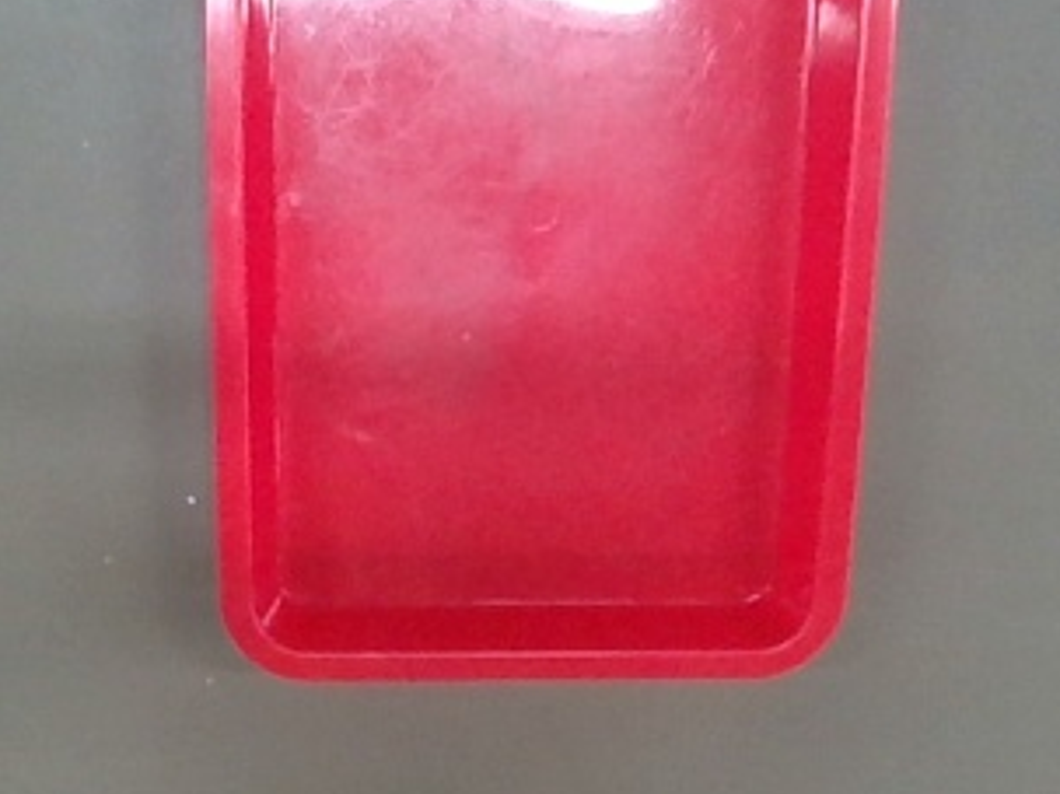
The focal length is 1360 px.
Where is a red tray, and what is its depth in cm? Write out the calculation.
Location: (547, 96)
Endpoints: (215, 262), (872, 262)
Span in pixels = 872 - 215 = 657 px
Actual span ~ 26.3 cm
Distance from the camera = focal length * actual span / span in pixels = 1360 * 26.3 / 657 = 54.4 cm
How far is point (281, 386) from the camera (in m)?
0.572
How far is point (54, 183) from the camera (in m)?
0.550
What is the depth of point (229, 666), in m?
0.602
